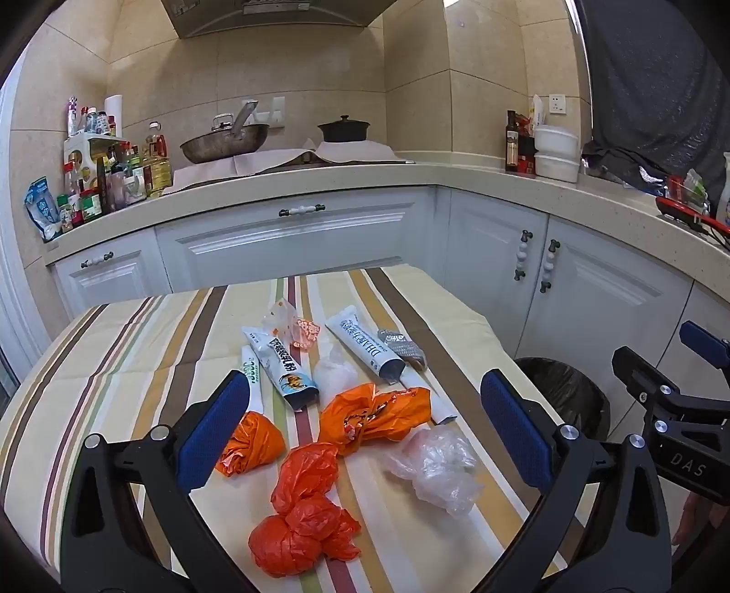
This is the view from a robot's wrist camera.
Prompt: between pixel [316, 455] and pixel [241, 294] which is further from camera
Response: Comparing how far pixel [316, 455] and pixel [241, 294] are from the camera, the farther is pixel [241, 294].

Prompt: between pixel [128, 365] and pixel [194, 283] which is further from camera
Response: Comparing how far pixel [128, 365] and pixel [194, 283] are from the camera, the farther is pixel [194, 283].

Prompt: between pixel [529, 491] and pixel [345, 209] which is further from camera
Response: Comparing how far pixel [529, 491] and pixel [345, 209] are from the camera, the farther is pixel [345, 209].

